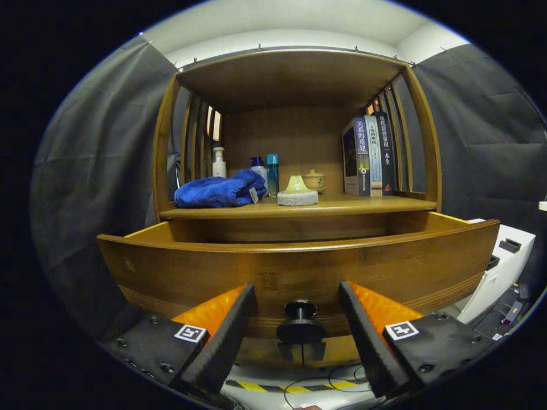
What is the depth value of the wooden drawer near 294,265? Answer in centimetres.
14.0 cm.

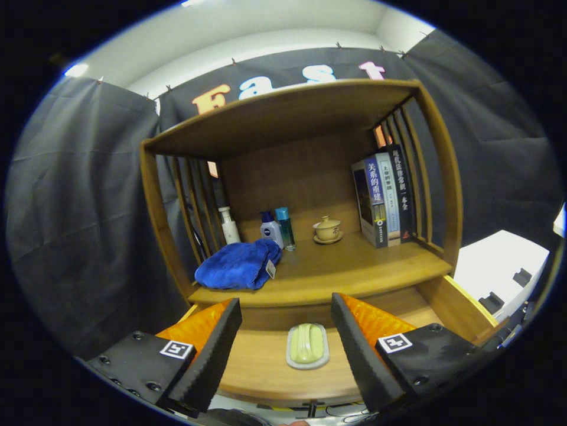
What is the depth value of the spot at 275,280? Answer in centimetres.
40.1 cm.

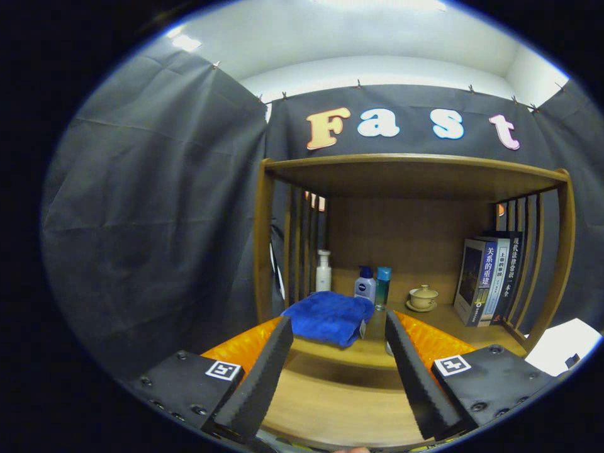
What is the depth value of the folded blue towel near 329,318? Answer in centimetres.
39.0 cm.

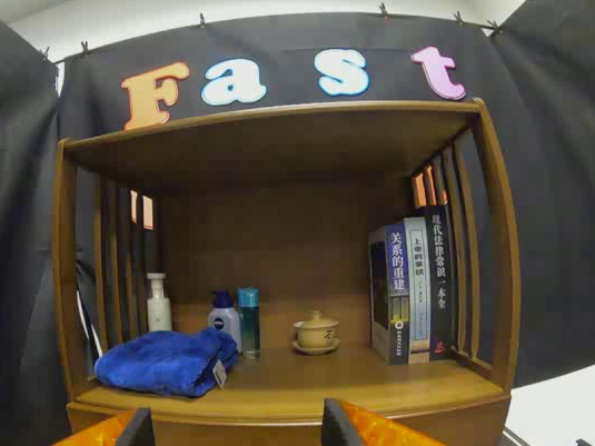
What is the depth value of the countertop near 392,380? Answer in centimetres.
45.7 cm.

